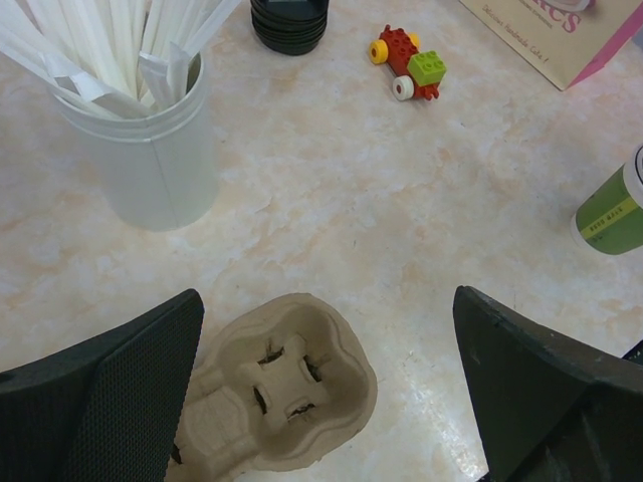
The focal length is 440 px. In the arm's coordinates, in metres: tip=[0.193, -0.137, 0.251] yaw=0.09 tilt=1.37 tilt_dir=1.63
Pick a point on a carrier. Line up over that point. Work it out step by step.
Carrier: at (296, 373)
Where the gripper would land: (289, 392)
Offset right in the picture ≈ 0.005 m
Offset up in the picture ≈ 0.015 m
Picture right, in the arm's axes = (cos(yaw), sin(yaw)) = (cos(0.09), sin(0.09)) = (0.996, 0.090)
Picture up, in the arm's axes = (-sin(yaw), cos(yaw)) = (-0.090, 0.996)
Move = offset right * picture right + offset up * picture up = 0.005 * (0.996, 0.090) + 0.015 * (-0.090, 0.996) = (0.004, 0.015) m
Target = tip + move = (0.193, -0.137) + (0.004, 0.015) = (0.197, -0.122) m
Length of the move = sqrt(0.004^2 + 0.015^2) = 0.016 m
Lined up before the move (within 0.02 m)? 0.016 < 0.02, so yes
